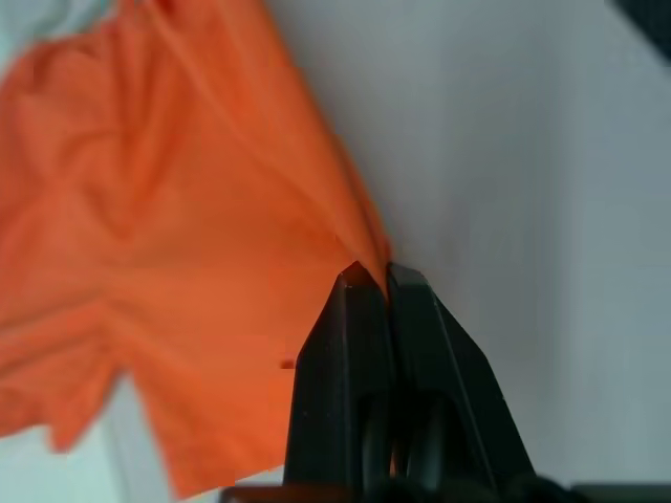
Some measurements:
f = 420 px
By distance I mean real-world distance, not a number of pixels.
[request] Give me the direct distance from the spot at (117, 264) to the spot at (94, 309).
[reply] They're about 35 mm apart.
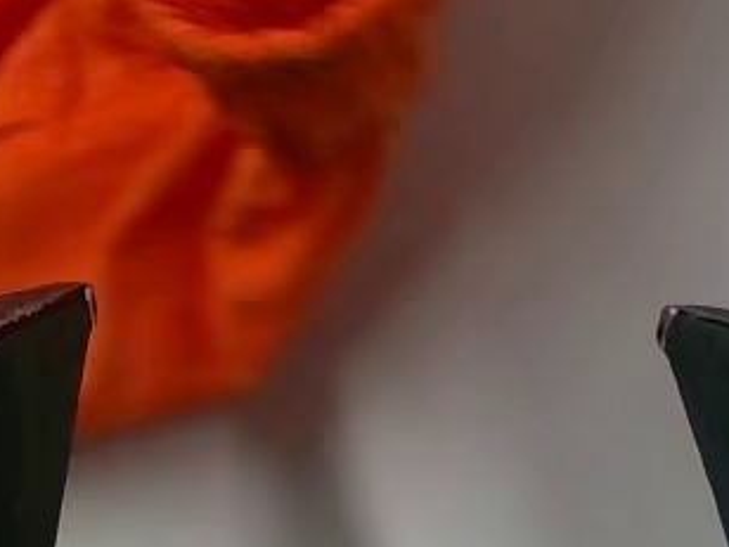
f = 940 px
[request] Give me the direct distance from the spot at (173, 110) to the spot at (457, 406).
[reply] They're about 62 mm apart.
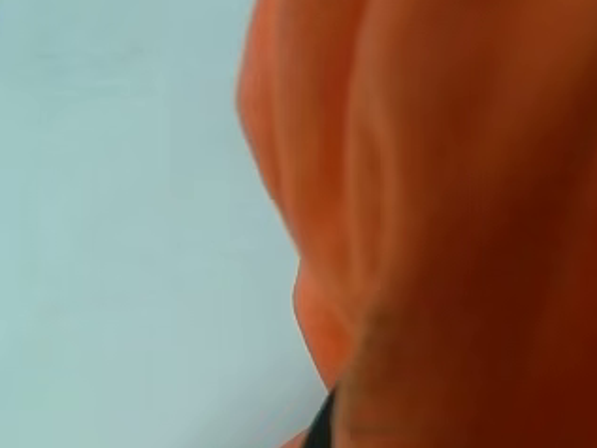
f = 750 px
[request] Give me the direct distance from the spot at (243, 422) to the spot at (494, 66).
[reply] They're about 192 mm apart.
